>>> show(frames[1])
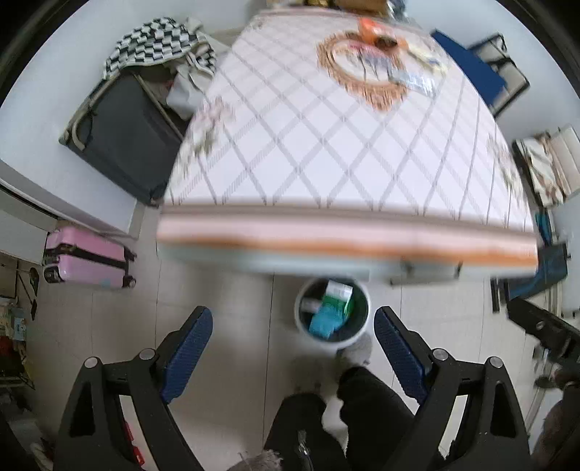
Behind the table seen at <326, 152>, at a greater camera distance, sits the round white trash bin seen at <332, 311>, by 17 inches.
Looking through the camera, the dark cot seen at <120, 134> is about 25 inches away.
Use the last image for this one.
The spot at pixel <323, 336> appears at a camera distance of 27 inches.
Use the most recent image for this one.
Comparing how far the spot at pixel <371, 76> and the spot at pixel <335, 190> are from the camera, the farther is the spot at pixel <371, 76>.
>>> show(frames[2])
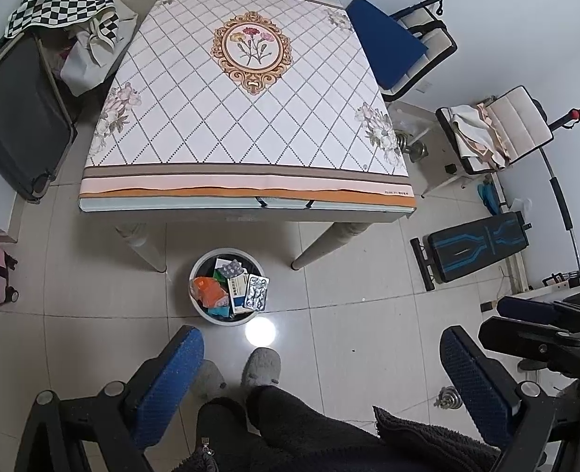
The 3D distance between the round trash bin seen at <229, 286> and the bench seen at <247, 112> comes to 21 inches.
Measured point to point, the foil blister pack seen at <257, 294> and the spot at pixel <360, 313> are 24 inches apart.
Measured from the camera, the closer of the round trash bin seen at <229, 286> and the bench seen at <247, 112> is the bench.
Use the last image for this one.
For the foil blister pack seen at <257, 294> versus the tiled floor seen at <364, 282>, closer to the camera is the foil blister pack.
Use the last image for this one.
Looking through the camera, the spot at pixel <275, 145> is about 21 inches away.
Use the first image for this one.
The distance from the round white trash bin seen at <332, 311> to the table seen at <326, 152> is 22 inches.
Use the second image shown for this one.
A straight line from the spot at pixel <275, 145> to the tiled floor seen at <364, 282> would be 38 inches long.
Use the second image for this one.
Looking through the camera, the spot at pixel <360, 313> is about 50 inches away.
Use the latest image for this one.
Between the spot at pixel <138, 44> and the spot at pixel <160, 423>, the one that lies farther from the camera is the spot at pixel <138, 44>.
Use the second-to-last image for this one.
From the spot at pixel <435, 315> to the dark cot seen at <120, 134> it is 66 inches.
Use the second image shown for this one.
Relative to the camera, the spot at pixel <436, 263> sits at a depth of 58 inches.
